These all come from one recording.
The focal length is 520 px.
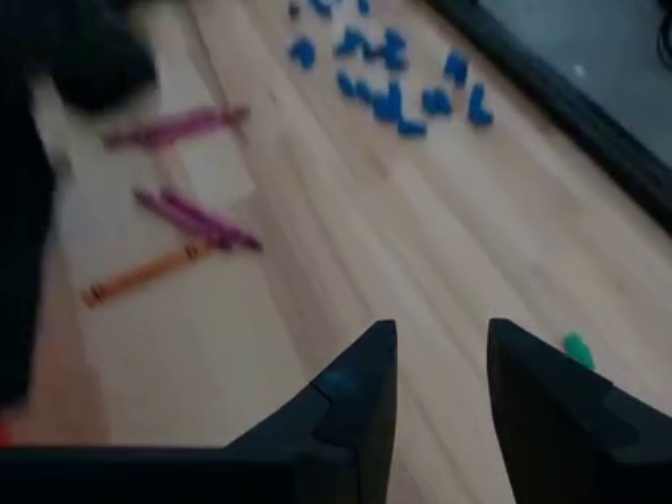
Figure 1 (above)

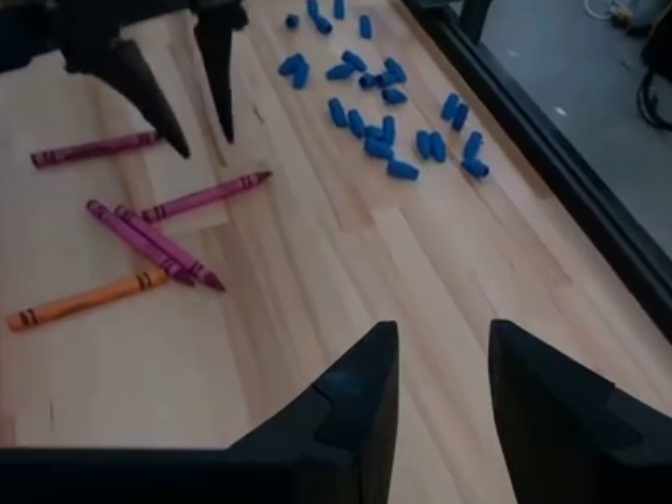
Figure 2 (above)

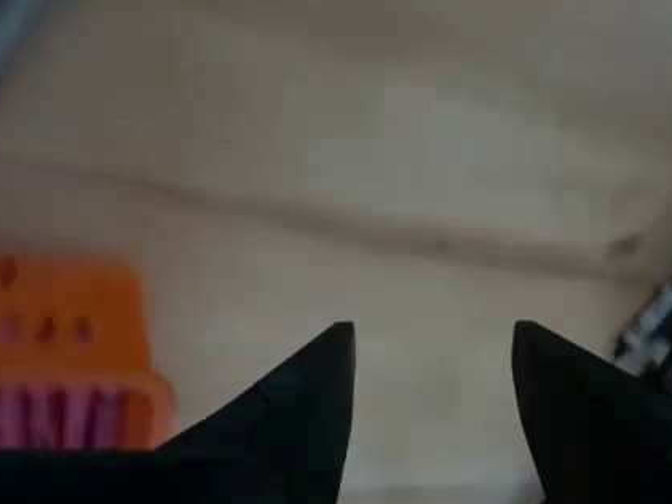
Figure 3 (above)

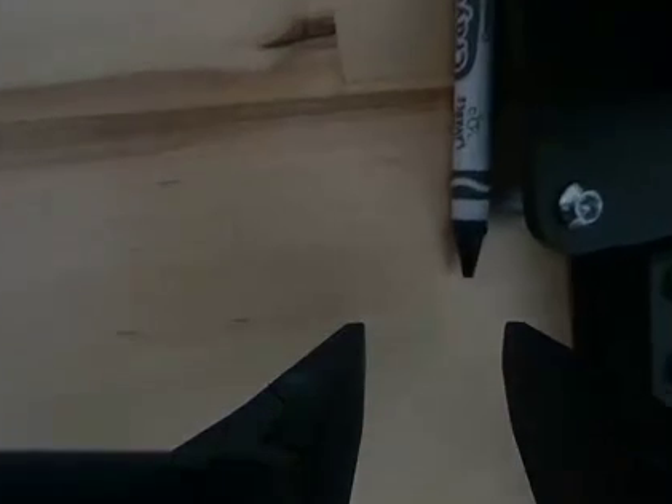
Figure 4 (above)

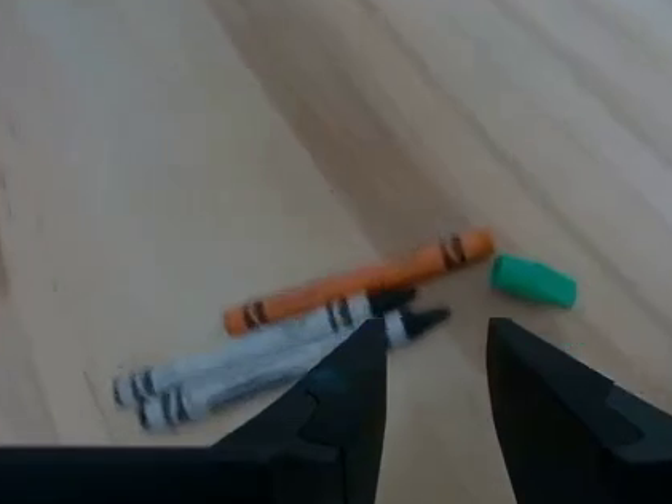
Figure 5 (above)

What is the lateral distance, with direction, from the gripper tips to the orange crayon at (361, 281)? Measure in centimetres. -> left 1.9
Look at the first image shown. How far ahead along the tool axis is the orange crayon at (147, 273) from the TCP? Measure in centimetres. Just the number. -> 21.3
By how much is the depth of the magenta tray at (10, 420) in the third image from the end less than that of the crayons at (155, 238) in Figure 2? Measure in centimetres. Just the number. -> 18.2
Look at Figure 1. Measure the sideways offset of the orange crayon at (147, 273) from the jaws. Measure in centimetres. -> left 17.0
